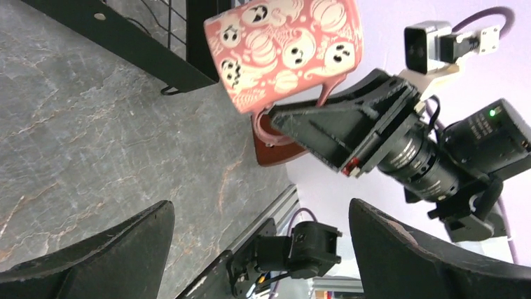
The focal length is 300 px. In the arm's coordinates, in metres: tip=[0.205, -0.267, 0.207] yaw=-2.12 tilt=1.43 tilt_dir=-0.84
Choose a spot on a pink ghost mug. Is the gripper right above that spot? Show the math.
Pink ghost mug: pixel (286, 45)
Where the gripper would land: (26, 234)
Offset right in the image: about 0.045 m
Offset up in the image: about 0.138 m
Image right, in the arm's axes = (cos(yaw), sin(yaw)) = (cos(-2.12), sin(-2.12)) = (-0.522, -0.853)
Image up, in the arm's axes = (-sin(yaw), cos(yaw)) = (0.853, -0.522)
Move = offset right * image right + offset up * image up = 0.045 * (-0.522, -0.853) + 0.138 * (0.853, -0.522) = (0.094, -0.110) m
Goal = tip + move = (0.205, -0.267) + (0.094, -0.110) = (0.299, -0.377) m
Distance to move = sqrt(0.094^2 + (-0.110)^2) = 0.145 m
Lined up (within 0.02 m)? 0.145 >= 0.02, so no
